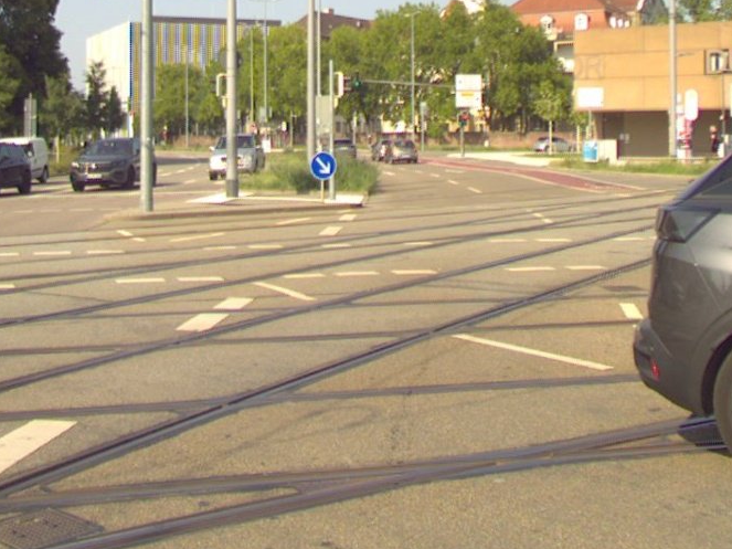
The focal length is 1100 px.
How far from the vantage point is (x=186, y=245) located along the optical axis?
47.6 ft

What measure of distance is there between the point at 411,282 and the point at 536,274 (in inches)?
53.8

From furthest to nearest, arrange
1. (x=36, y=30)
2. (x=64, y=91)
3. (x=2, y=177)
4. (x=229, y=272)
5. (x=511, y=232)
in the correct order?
(x=36, y=30) → (x=64, y=91) → (x=2, y=177) → (x=511, y=232) → (x=229, y=272)

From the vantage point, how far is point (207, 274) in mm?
11268

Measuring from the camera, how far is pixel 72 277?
36.0ft

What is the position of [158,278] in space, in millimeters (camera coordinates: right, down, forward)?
(-2048, 51, 10797)

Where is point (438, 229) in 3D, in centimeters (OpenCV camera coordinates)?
(111, -71, 1772)

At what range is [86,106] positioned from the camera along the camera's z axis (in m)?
69.9

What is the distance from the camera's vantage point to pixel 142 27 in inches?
821

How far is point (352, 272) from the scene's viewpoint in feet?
38.0

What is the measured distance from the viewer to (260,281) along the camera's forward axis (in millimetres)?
10666

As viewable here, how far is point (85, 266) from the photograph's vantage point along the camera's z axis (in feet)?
39.3

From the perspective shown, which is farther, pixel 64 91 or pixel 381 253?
pixel 64 91

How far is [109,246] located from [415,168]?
52.9 meters

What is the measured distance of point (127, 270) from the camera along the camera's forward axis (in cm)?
1145

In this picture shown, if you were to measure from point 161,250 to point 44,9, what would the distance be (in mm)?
56493

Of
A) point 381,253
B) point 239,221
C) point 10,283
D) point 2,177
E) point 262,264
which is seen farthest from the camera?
point 2,177

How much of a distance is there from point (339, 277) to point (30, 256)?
14.0ft

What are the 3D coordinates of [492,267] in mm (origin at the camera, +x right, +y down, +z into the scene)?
(1295, -82, 11895)

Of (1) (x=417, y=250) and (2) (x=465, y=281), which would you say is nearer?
(2) (x=465, y=281)

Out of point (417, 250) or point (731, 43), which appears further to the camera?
point (731, 43)

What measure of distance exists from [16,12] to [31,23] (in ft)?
9.85

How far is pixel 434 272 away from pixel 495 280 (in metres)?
0.96
